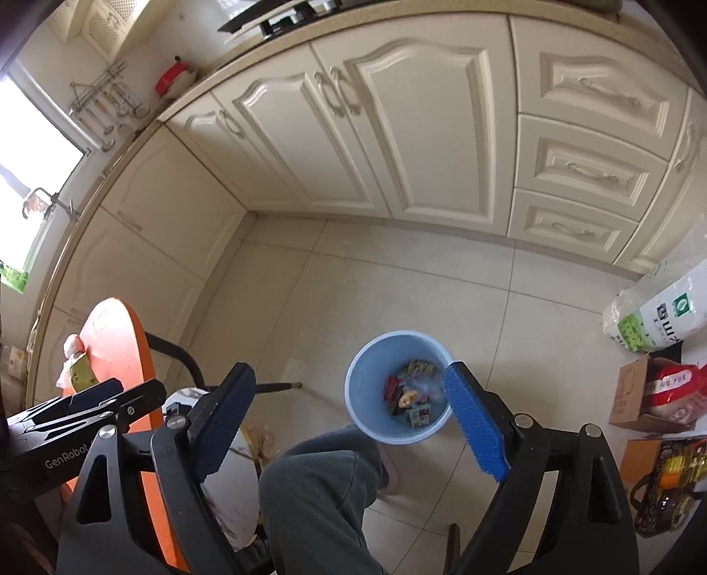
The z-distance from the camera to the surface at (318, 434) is 31.0 in.
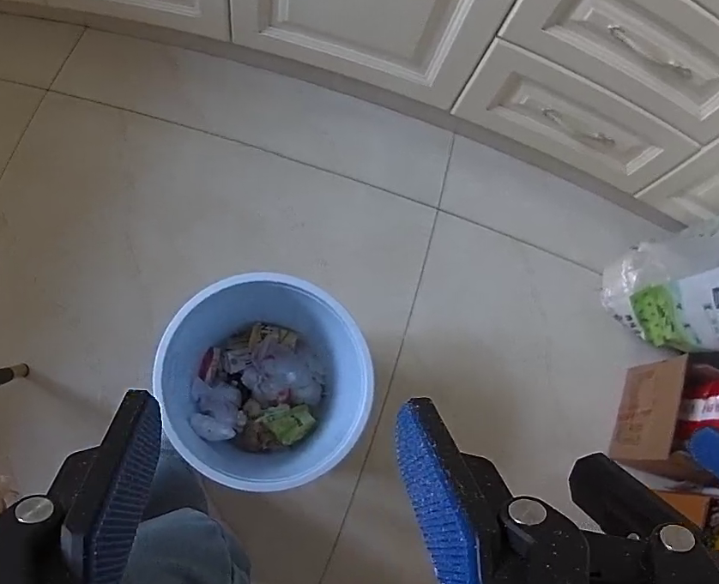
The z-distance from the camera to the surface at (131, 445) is 3.6 in.
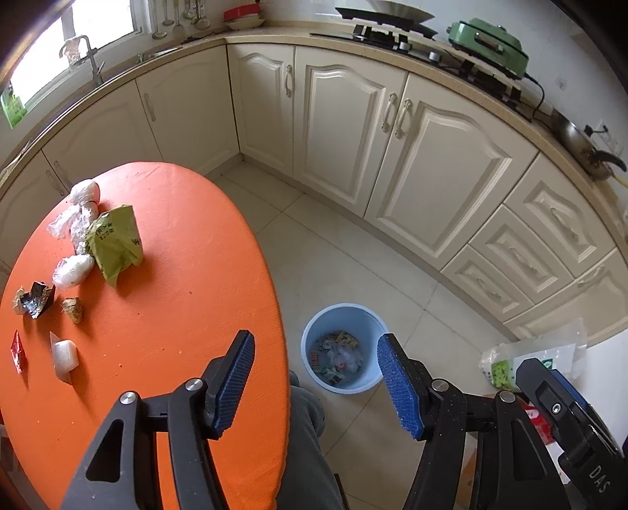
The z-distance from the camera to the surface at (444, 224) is 29.6 in.
